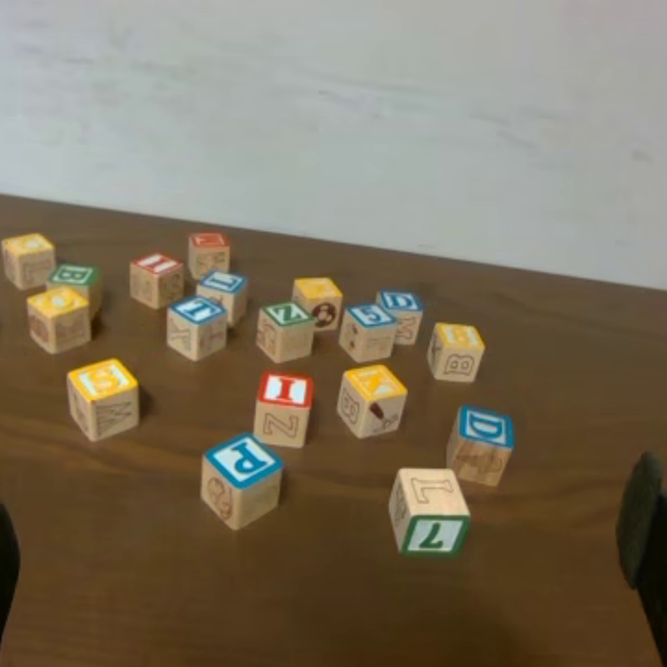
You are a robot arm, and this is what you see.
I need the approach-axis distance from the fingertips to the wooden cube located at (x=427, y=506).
~154 mm
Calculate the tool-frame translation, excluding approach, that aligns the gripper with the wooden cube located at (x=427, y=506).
right by 54 mm; down by 124 mm
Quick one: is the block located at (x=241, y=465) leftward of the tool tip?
yes
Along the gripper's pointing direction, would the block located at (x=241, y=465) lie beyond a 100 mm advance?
yes
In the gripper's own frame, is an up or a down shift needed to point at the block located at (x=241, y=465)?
down
